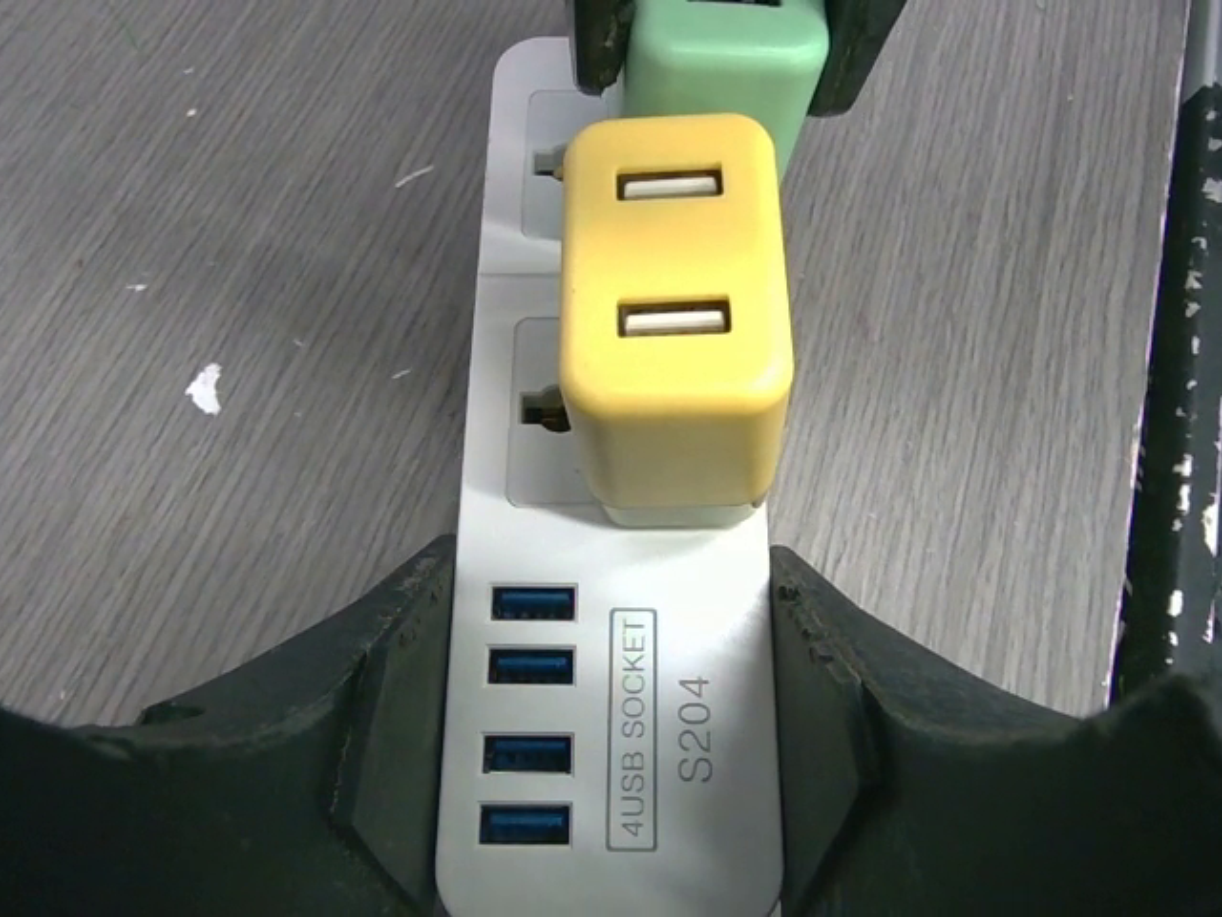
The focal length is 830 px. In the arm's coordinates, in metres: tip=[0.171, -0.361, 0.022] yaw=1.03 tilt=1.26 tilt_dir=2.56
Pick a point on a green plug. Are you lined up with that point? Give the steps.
Green plug: pixel (726, 56)
Going straight down, the gripper lands at: (608, 562)
Error right in the image ≈ 0.007 m
Error up in the image ≈ 0.045 m
Image right, in the arm's axes = (cos(yaw), sin(yaw)) = (cos(1.03), sin(1.03)) = (0.515, 0.857)
Image up, in the arm's axes = (-sin(yaw), cos(yaw)) = (-0.857, 0.515)
Move = error right × image right + error up × image up = 0.007 × (0.515, 0.857) + 0.045 × (-0.857, 0.515) = (-0.035, 0.029) m
New position = tip + move = (0.171, -0.361) + (-0.035, 0.029) = (0.136, -0.332) m
Distance to move = √((-0.035)² + 0.029²) = 0.045 m
Lined up (within 0.02 m)? 0.045 ≥ 0.02, so no
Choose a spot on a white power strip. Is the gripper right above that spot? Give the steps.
White power strip: pixel (631, 807)
Going straight down, the gripper lands at: (608, 562)
Error right in the image ≈ 0.001 m
Error up in the image ≈ -0.041 m
Image right, in the arm's axes = (cos(yaw), sin(yaw)) = (cos(1.03), sin(1.03)) = (0.515, 0.857)
Image up, in the arm's axes = (-sin(yaw), cos(yaw)) = (-0.857, 0.515)
Move = error right × image right + error up × image up = 0.001 × (0.515, 0.857) + (-0.041) × (-0.857, 0.515) = (0.036, -0.020) m
New position = tip + move = (0.171, -0.361) + (0.036, -0.020) = (0.207, -0.381) m
Distance to move = √(0.036² + (-0.020)²) = 0.041 m
Lined up (within 0.02 m)? 0.041 ≥ 0.02, so no
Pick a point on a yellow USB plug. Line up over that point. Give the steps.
Yellow USB plug: pixel (674, 300)
Going straight down, the gripper lands at: (608, 562)
Error right in the image ≈ 0.001 m
Error up in the image ≈ 0.011 m
Image right, in the arm's axes = (cos(yaw), sin(yaw)) = (cos(1.03), sin(1.03)) = (0.515, 0.857)
Image up, in the arm's axes = (-sin(yaw), cos(yaw)) = (-0.857, 0.515)
Move = error right × image right + error up × image up = 0.001 × (0.515, 0.857) + 0.011 × (-0.857, 0.515) = (-0.009, 0.007) m
New position = tip + move = (0.171, -0.361) + (-0.009, 0.007) = (0.162, -0.354) m
Distance to move = √((-0.009)² + 0.007²) = 0.011 m
Already lined up (within 0.02 m)? 0.011 < 0.02, so yes
